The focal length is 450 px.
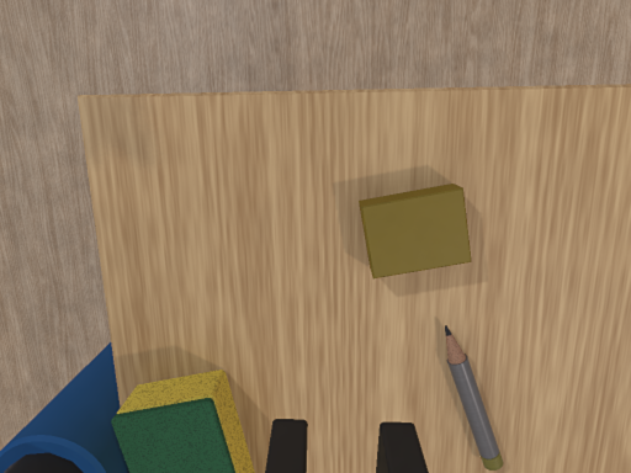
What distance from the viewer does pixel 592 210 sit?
0.935ft

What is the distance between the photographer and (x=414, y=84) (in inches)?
45.20

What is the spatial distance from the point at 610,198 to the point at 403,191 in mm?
131

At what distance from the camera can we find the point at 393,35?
1.122m

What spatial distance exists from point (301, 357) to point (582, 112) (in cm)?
23.9

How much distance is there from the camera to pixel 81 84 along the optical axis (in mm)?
1170

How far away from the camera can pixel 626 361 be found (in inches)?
12.17

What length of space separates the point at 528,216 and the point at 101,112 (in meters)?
0.278

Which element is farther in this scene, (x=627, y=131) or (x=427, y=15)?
(x=427, y=15)

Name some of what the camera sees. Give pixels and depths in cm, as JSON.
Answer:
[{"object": "sponge", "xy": [183, 428], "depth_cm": 28.4}, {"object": "block", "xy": [415, 230], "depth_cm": 26.7}, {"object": "marker", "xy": [472, 404], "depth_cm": 30.5}]

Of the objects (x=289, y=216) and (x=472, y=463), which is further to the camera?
(x=472, y=463)

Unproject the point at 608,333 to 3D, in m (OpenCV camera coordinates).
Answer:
(0.200, 0.066, 0.305)

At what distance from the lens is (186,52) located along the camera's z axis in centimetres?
114.5

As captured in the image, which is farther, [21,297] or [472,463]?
[21,297]

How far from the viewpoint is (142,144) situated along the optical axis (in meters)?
0.283

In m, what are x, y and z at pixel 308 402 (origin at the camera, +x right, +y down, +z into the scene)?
(-0.005, 0.120, 0.324)

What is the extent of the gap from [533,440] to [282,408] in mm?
184

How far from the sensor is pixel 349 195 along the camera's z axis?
0.941ft
